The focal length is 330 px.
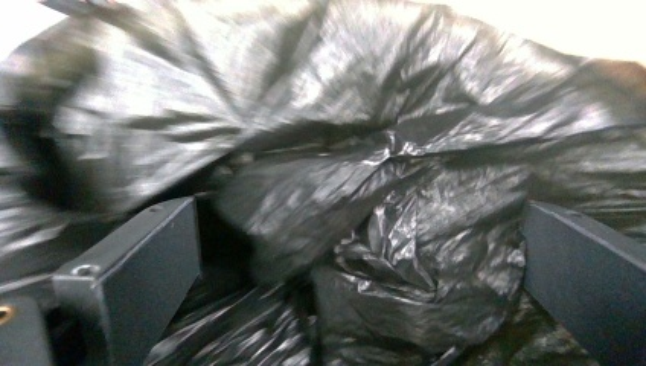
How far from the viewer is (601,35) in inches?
12.17

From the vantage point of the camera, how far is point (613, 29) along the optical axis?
311 millimetres

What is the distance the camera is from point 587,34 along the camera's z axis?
12.18 inches

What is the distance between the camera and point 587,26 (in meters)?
0.312
